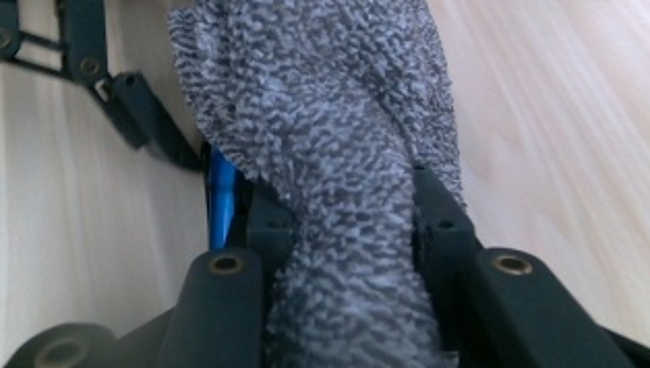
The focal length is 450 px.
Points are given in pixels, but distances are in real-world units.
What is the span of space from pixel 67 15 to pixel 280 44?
0.07 m

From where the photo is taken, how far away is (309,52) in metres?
0.10

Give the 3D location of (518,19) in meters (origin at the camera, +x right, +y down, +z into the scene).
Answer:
(0.094, -0.080, 0.220)

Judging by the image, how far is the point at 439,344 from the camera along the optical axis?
76 mm

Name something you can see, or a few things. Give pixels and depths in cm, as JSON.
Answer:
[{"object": "grey cloth", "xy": [330, 125], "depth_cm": 8.8}]

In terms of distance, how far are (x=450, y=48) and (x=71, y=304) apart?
0.18m

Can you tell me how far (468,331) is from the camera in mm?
74

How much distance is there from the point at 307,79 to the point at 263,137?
0.01 m

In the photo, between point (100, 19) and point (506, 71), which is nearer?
point (100, 19)

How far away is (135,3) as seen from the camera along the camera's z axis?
19.4 cm

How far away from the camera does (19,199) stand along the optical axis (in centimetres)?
15.4

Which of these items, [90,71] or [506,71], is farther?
[506,71]

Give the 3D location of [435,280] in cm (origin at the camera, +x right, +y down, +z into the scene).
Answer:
(1.9, 1.6, 7.9)

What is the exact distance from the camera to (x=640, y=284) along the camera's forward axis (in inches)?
6.92

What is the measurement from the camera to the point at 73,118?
0.17m

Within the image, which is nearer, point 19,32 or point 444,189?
point 444,189

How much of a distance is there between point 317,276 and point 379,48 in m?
0.05

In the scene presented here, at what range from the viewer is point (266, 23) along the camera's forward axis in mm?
93
